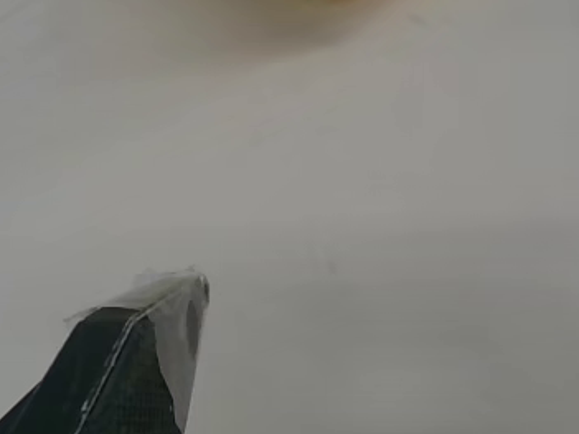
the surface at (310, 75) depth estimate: 10 inches.
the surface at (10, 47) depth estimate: 13 inches.
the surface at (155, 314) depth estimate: 3 inches.
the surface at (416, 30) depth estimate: 9 inches.
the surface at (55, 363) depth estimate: 3 inches.
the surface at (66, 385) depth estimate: 3 inches.
